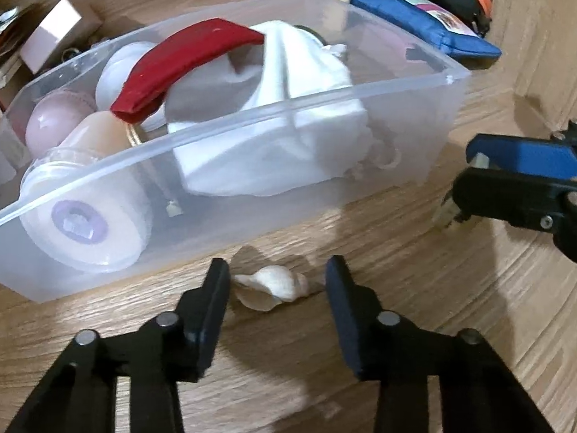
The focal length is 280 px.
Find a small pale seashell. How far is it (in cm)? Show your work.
Location: (272, 286)
Endpoints: (235, 297), (307, 277)
Size in the image = √((307 − 235)² + (297 − 277)²) = 75 px
True size ≈ 3.2 cm
Depth = focal length × true size / size in the image = 280 × 3.2 / 75 = 11.9 cm
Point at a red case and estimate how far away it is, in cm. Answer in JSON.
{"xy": [187, 62], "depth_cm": 9.2}
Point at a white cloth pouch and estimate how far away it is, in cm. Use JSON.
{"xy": [279, 117], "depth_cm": 8.6}
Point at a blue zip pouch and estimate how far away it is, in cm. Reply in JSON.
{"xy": [422, 20], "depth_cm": 21.1}
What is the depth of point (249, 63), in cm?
12.2
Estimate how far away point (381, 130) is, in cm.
11.0
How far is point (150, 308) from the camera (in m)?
0.12
